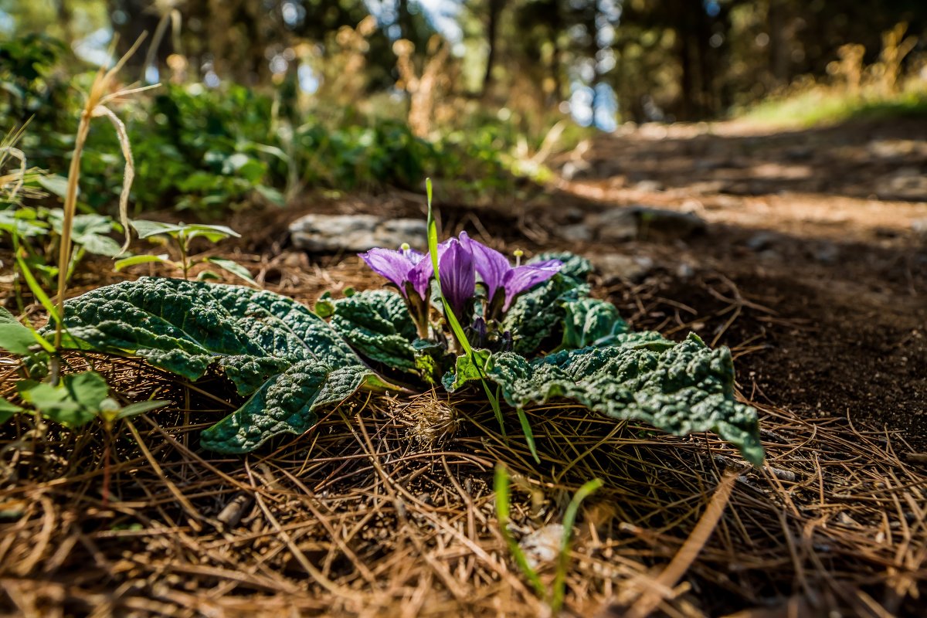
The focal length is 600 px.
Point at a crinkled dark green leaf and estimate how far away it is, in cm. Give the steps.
Location: (640, 387)
Endpoints: (450, 385), (754, 409)
Span in the image = sqrt((754 - 450)^2 + (409 - 385)^2) = 305 px
Real span: about 11.4 cm
Depth = focal length * real span / span in the image = 600 * 11.4 / 305 = 22.4 cm
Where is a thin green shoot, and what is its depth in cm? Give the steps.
Location: (463, 336)
Endpoints: (425, 181), (536, 461)
Span in the image = sqrt((536 - 425)^2 + (461 - 181)^2) = 301 px
Real span: about 11.9 cm
Depth = focal length * real span / span in the image = 600 * 11.9 / 301 = 23.7 cm
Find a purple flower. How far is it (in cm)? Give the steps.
Location: (506, 273)
Endpoints: (460, 242), (546, 280)
Span in the image = sqrt((546 - 460)^2 + (280 - 242)^2) = 94 px
Real span: about 4.4 cm
Depth = focal length * real span / span in the image = 600 * 4.4 / 94 = 28.1 cm
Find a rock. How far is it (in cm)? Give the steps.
Location: (355, 232)
Endpoints: (290, 232), (426, 231)
Span in the image = sqrt((426 - 290)^2 + (232 - 231)^2) = 136 px
Real span: about 10.8 cm
Depth = focal length * real span / span in the image = 600 * 10.8 / 136 = 47.6 cm
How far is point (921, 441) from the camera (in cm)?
28.0
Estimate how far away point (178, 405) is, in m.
0.259
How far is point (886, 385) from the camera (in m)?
0.323
